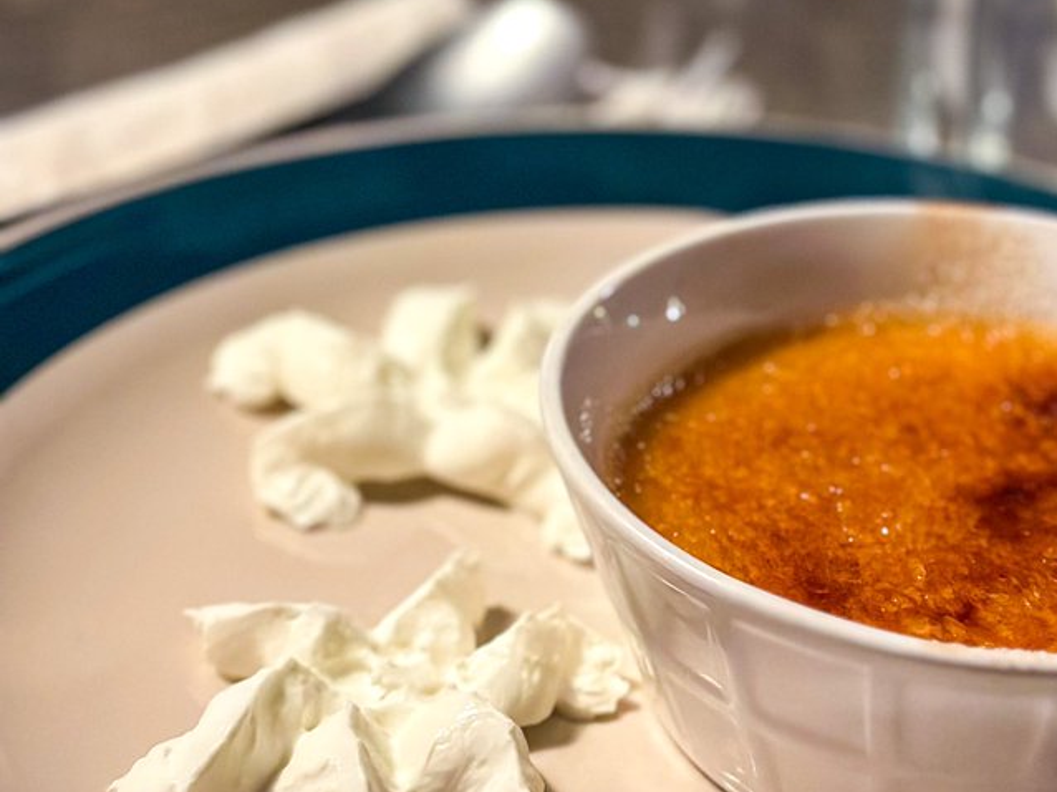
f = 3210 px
Input: Give the depth of the caramelized sugar crust relative to the camera.
a) 664 millimetres
b) 411 millimetres
c) 1075 millimetres
Output: b
Input: Next: the white ramekin or the metal spoon, which is closer to the camera?
a) the metal spoon
b) the white ramekin
Output: b
